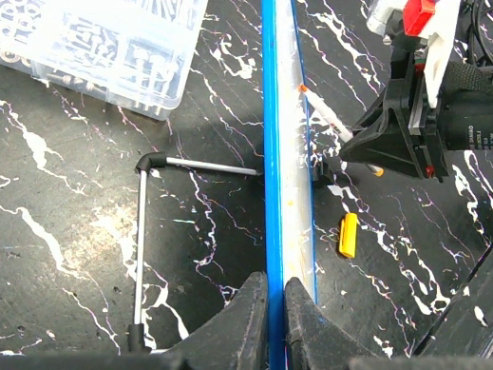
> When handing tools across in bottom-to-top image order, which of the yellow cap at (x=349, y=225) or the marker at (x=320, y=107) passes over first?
the yellow cap
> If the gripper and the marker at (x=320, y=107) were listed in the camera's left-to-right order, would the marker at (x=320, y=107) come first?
no
